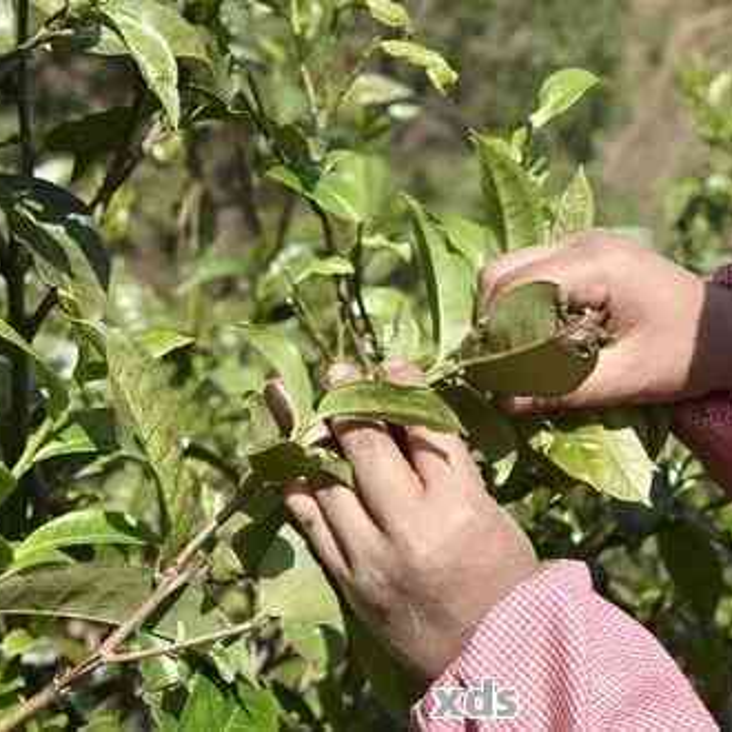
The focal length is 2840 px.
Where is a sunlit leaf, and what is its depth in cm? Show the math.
Location: (151, 420)
Edges: (118, 331), (185, 535)
Size in the image = √((185 - 118)² + (535 - 331)²) = 215 px
True size ≈ 9.9 cm
Distance = focal length · true size / size in the image = 2840 · 9.9 / 215 = 130.8 cm
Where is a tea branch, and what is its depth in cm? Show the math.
Location: (189, 642)
Edges: (105, 662), (271, 617)
Size in the image = √((271 - 105)² + (662 - 617)²) = 172 px
True size ≈ 7.9 cm
Distance = focal length · true size / size in the image = 2840 · 7.9 / 172 = 130.4 cm
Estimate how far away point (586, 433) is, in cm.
143.6
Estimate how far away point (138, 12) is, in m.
1.324
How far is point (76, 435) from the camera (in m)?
1.388
